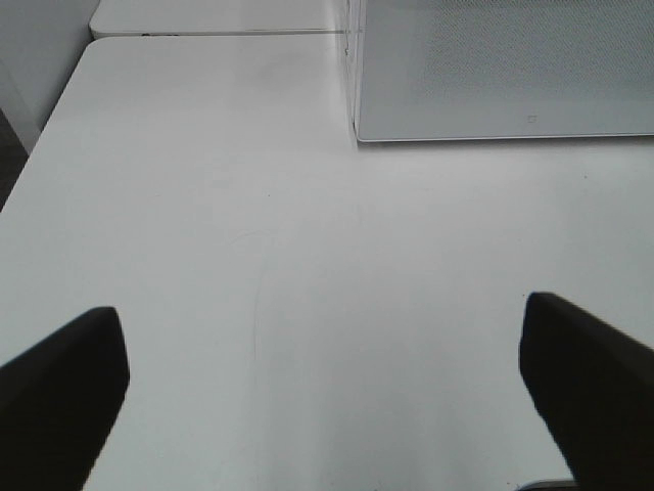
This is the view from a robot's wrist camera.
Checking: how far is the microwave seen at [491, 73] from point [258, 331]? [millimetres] ~322 mm
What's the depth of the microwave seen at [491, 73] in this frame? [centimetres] ~48.2 cm
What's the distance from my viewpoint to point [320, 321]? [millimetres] ~412 mm
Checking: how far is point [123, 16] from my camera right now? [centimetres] ~73.9 cm
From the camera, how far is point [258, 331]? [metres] ~0.406 m
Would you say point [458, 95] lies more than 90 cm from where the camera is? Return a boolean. false
